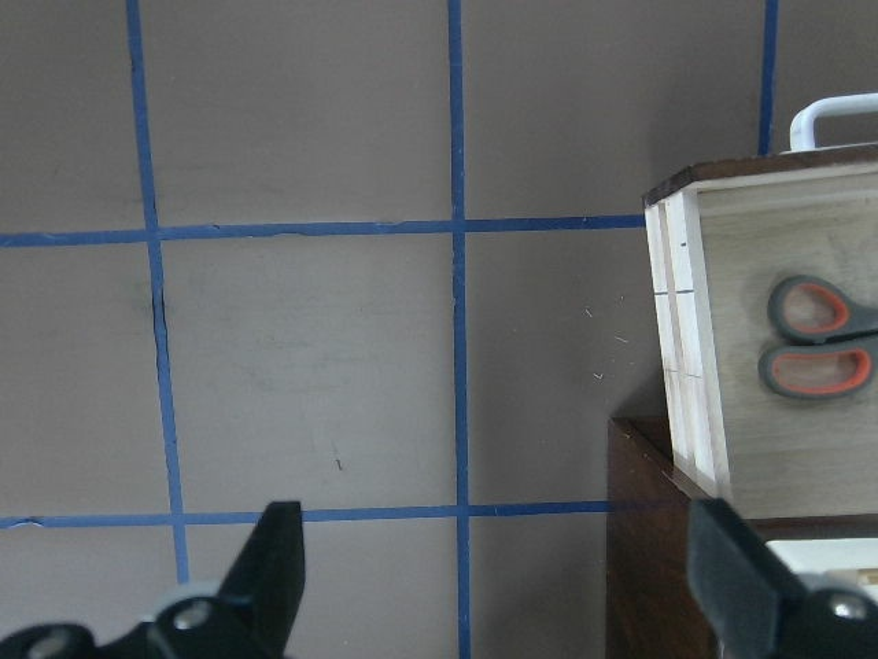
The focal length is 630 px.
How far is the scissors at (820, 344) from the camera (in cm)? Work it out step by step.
True size ≈ 7.3 cm
Edges: (812, 399), (830, 284)
Apparent size = √((830 - 812)² + (399 - 284)²) = 116 px
Depth = focal length × true size / apparent size = 630 × 7.3 / 116 = 39.6 cm
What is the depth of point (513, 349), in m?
0.516
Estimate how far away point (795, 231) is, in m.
0.393
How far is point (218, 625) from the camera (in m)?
0.099
